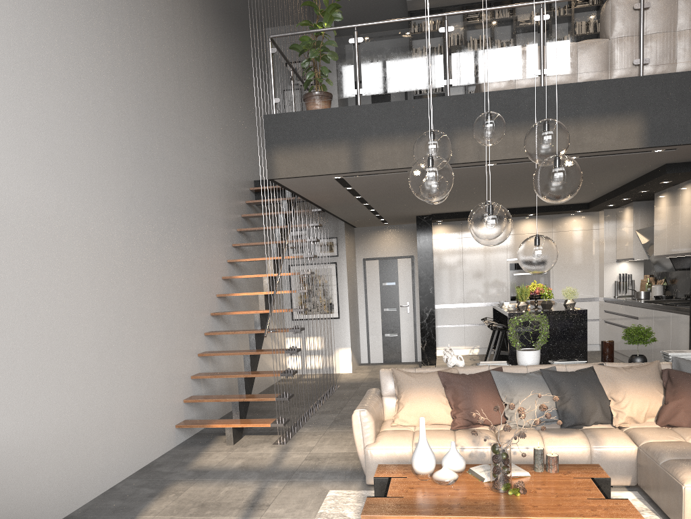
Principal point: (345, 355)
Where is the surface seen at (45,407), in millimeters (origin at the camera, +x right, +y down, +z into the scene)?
(-2144, 371, 4222)

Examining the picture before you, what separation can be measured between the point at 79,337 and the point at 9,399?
0.88 metres

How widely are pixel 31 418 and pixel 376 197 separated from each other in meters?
4.84

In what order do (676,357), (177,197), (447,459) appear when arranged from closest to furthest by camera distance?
(447,459)
(676,357)
(177,197)

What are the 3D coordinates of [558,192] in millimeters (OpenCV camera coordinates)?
(1052, -807, 2920)

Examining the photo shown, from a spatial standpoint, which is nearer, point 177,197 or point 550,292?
point 177,197

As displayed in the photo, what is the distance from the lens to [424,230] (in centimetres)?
984

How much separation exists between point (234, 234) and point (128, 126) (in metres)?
2.79

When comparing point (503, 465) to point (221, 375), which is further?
point (221, 375)

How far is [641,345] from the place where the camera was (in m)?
7.82

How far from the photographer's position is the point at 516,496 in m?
3.38

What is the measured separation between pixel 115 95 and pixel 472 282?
656cm

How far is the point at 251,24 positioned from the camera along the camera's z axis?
30.4 ft

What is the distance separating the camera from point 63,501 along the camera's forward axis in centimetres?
438

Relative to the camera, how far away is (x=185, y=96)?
6754 mm

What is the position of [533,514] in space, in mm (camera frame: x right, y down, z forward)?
(991, 836, 3114)

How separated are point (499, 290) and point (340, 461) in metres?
5.79

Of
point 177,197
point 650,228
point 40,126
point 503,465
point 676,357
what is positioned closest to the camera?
point 503,465

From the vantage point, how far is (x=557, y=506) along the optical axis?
3.20 m

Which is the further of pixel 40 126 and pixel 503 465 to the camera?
pixel 40 126

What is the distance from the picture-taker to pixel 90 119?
192 inches

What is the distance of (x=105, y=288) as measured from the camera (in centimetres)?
502

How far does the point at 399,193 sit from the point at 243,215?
2496 mm
